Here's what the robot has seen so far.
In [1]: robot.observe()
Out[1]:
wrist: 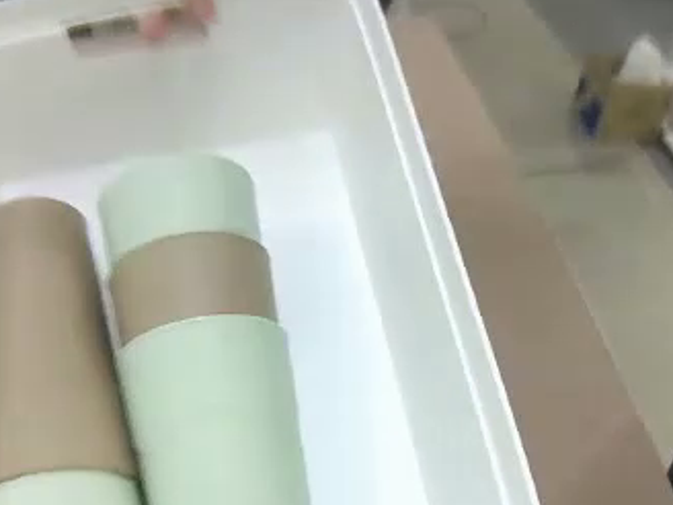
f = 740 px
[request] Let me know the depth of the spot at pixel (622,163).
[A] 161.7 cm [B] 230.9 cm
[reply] B
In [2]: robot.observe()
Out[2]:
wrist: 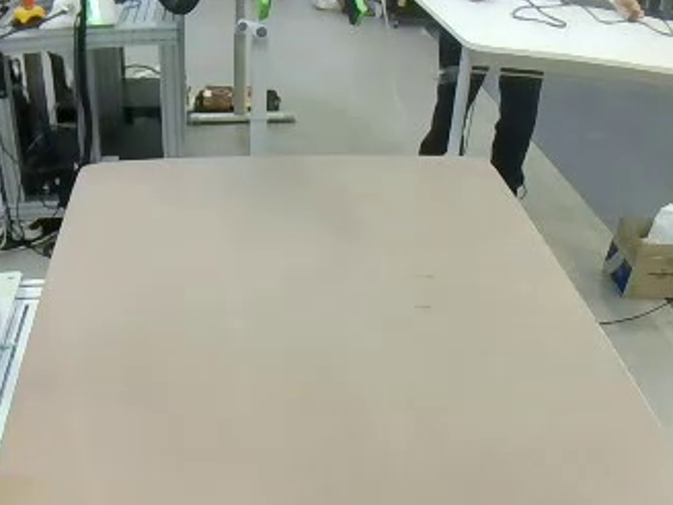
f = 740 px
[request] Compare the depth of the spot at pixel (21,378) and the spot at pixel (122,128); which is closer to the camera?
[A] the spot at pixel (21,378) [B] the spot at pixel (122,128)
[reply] A
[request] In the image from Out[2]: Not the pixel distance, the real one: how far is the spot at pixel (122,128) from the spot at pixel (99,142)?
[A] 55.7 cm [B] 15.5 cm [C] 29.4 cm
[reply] B
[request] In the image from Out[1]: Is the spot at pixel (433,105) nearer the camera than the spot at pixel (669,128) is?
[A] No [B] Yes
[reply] B
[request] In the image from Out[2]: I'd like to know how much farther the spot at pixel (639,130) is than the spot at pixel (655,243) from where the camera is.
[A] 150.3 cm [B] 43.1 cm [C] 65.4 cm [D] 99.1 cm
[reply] A
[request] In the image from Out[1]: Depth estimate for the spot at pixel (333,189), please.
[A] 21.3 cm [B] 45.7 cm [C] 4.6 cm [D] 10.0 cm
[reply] B
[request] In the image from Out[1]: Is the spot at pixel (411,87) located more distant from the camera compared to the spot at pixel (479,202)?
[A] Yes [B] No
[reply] A
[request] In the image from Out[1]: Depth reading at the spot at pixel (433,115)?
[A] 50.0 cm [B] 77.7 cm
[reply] B
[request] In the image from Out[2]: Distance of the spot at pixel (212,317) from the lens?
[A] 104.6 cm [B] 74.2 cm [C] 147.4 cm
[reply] B
